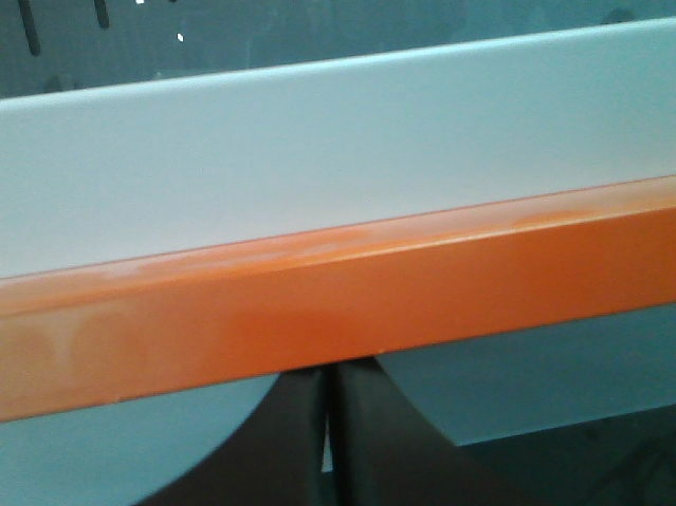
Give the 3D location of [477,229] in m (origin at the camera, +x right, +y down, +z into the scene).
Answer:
(0.028, -0.005, 0.107)

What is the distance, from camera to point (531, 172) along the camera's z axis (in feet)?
0.435

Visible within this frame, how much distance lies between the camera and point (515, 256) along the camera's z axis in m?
0.104

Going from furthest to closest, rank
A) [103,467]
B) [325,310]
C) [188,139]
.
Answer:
[103,467], [188,139], [325,310]

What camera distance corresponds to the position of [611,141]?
0.131m

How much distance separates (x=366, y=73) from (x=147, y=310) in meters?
0.068

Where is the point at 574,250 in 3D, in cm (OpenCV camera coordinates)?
(4.7, 0.0, 10.5)

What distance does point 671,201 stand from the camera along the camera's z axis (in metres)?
0.109

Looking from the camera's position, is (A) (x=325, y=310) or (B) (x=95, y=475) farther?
(B) (x=95, y=475)

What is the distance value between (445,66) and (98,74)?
4.96 inches

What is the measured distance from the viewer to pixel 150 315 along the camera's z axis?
97 millimetres

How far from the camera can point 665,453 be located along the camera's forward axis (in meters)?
0.348

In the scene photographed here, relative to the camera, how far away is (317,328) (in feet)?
0.313

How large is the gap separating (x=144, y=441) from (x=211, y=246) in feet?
0.244

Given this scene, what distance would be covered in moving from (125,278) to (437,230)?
6.4cm

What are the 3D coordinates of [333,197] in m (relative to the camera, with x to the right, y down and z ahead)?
(-0.001, -0.014, 0.127)

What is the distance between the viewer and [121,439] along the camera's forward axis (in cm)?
16.1

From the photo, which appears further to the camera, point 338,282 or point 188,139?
point 188,139

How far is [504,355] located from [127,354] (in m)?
0.126

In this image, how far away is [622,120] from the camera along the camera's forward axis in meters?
0.129

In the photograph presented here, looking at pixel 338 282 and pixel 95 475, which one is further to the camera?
pixel 95 475

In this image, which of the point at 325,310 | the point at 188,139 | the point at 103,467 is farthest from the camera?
the point at 103,467
